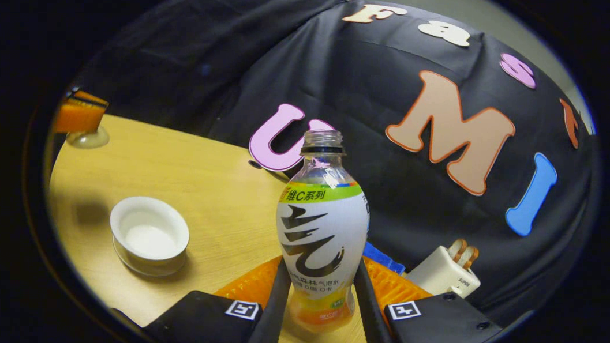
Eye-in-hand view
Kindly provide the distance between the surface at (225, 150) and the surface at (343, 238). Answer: 714 mm.
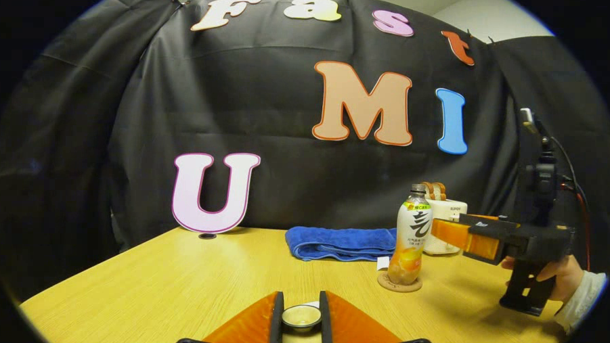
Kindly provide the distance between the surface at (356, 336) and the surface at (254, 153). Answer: 704 mm.
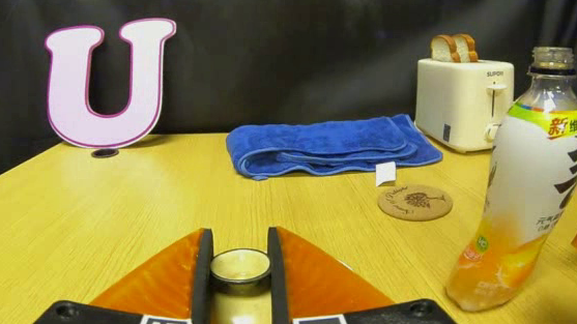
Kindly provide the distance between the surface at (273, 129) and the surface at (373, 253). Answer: 357 mm.
